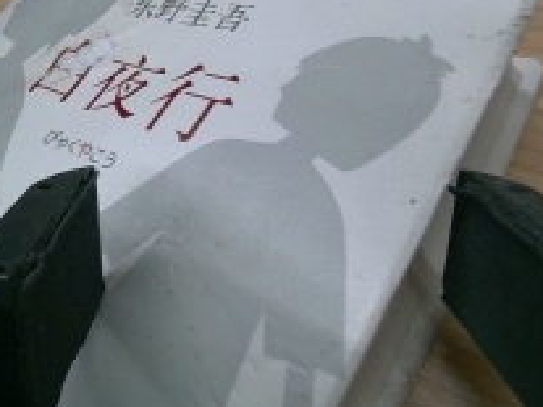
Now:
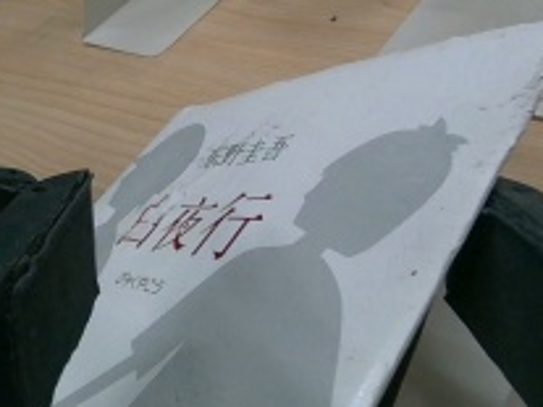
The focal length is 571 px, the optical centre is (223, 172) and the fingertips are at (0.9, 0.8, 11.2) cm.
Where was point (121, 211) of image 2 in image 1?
[24, 47]
